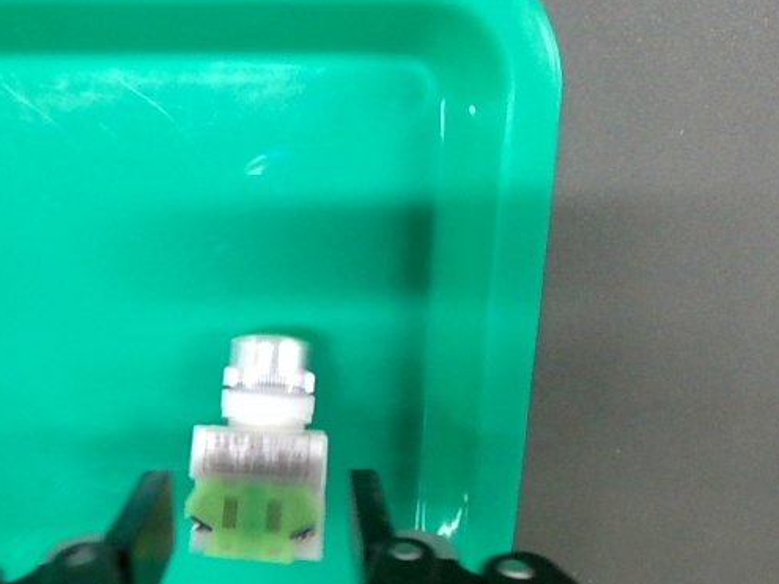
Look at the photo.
The end effector reaches the green tray seen at x=482, y=121 with its fingertips after moving 2.3 inches to the right, 4.3 inches up and 0.3 inches forward.
The remaining forward travel before the fingers are even with the green-topped grey button seen at x=257, y=466 is 0.6 inches.
